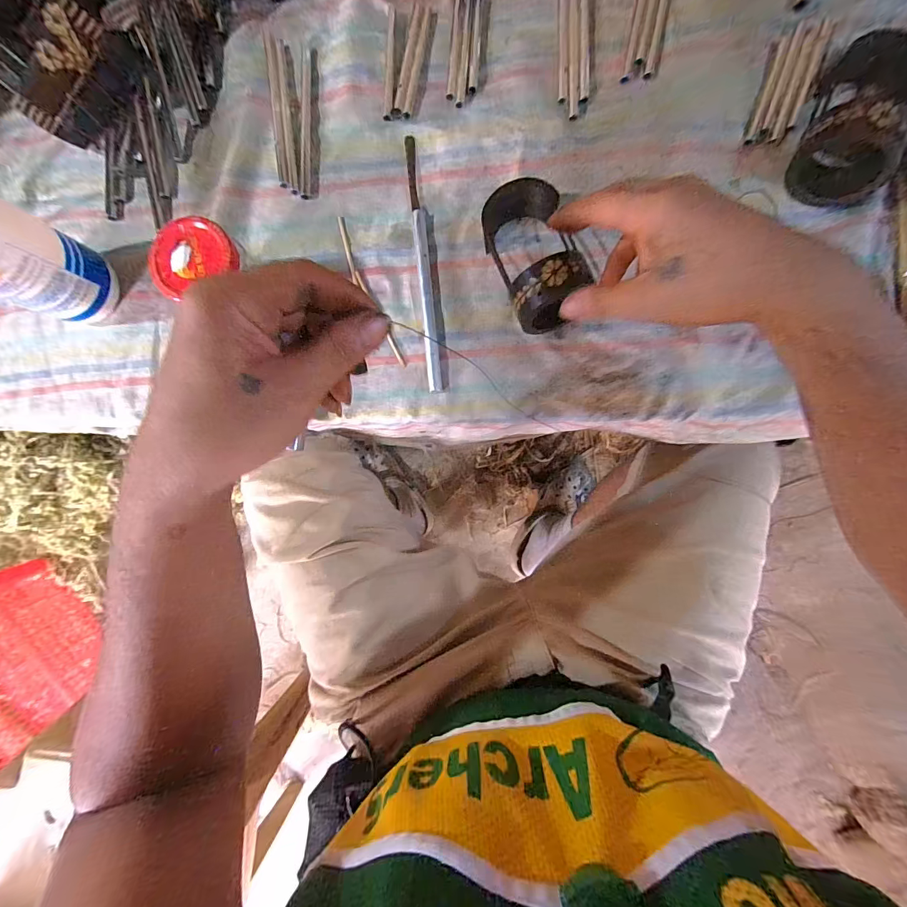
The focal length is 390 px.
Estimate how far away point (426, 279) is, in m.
0.36
